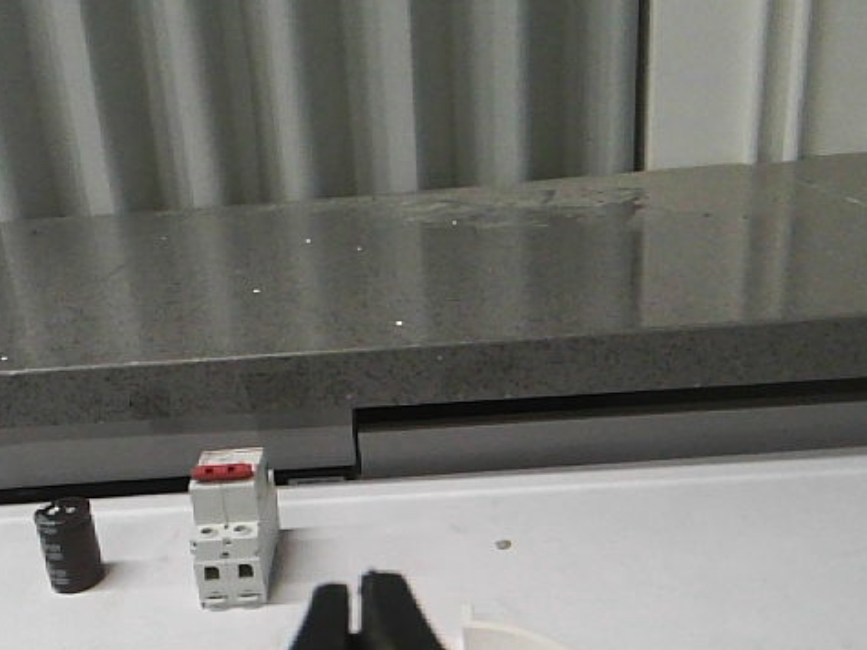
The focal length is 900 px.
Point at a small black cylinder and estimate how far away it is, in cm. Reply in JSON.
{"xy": [62, 523], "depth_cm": 49.3}
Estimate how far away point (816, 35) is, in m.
1.07
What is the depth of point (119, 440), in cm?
59.1
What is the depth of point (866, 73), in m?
1.09
